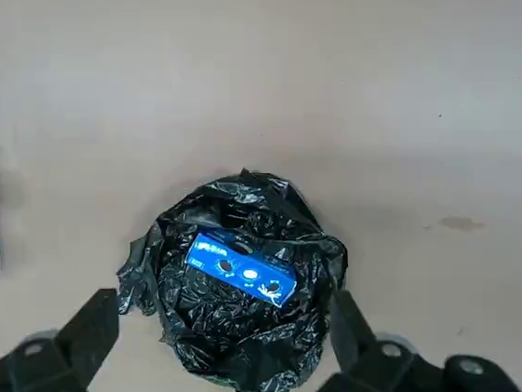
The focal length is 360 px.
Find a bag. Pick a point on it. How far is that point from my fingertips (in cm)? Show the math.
Where the fingertips would meet: at (226, 295), depth ≈ 15.6 cm
Bag: at (245, 314), depth ≈ 63.7 cm
Forward = object depth − fingertip depth = 63.7 − 15.6 = 48.1 cm
Right of the fingertips ≈ 0.8 cm
Down from the fingertips ≈ 18.9 cm
Straight-line distance = √(forward² + right² + down²) = √(48.1² + 0.8² + 18.9²) = 51.7 cm
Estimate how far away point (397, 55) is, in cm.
58.1
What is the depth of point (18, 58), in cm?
57.6
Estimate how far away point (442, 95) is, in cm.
59.2
